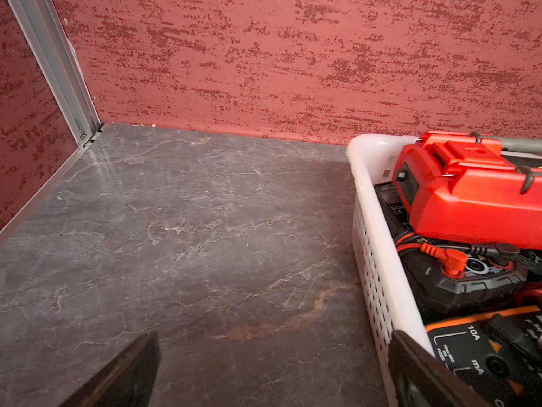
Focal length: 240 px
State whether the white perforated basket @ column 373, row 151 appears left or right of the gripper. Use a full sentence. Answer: In the photo, the white perforated basket @ column 373, row 151 is found to the right of the gripper.
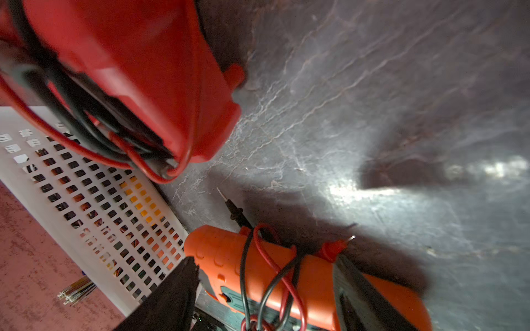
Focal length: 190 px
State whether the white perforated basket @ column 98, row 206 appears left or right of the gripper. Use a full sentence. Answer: In the photo, the white perforated basket @ column 98, row 206 is found to the left of the gripper.
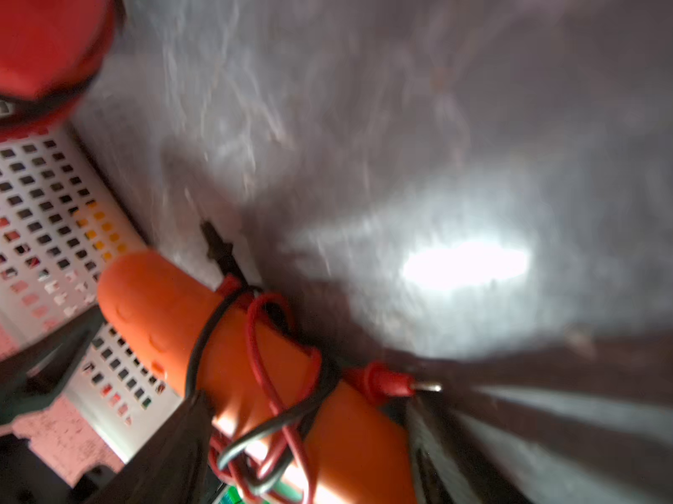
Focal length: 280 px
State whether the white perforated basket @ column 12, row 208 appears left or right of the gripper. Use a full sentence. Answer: In the photo, the white perforated basket @ column 12, row 208 is found to the left of the gripper.
